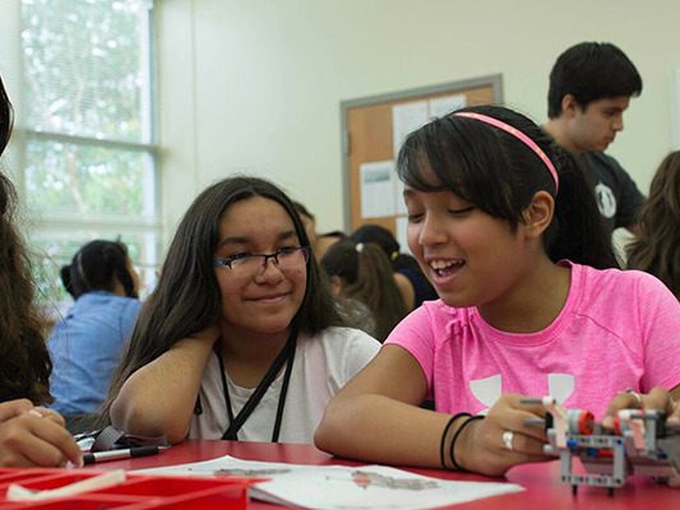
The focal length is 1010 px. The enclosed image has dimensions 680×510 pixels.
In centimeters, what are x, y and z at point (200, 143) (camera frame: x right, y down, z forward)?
(-98, -79, 715)

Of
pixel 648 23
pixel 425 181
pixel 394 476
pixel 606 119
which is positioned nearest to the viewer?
pixel 394 476

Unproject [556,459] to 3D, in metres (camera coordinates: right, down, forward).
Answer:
(0.21, 0.20, 0.98)

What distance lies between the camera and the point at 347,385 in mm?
1381

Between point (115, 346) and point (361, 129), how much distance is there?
10.1 feet

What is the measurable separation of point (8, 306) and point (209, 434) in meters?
0.45

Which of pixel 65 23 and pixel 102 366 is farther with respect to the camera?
pixel 65 23

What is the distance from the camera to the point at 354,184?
6312 mm

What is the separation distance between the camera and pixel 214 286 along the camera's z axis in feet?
6.20

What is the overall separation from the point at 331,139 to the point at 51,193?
1.87m

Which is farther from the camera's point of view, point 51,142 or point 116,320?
point 51,142

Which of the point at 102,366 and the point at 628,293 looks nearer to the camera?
the point at 628,293

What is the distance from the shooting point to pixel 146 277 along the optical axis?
275 inches

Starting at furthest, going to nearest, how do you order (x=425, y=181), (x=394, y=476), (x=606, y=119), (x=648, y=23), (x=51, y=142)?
(x=51, y=142) → (x=648, y=23) → (x=606, y=119) → (x=425, y=181) → (x=394, y=476)

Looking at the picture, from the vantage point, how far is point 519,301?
148cm

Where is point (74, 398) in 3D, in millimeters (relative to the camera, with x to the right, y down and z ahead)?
(-931, 504, 3547)

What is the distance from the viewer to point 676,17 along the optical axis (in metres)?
5.00

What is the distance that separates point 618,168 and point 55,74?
451cm

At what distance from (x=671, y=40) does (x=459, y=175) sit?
402cm

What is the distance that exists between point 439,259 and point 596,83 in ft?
5.92

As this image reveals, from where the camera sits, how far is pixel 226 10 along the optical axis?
7011 millimetres

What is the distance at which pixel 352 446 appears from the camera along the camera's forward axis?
121 cm

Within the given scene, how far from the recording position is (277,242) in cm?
192
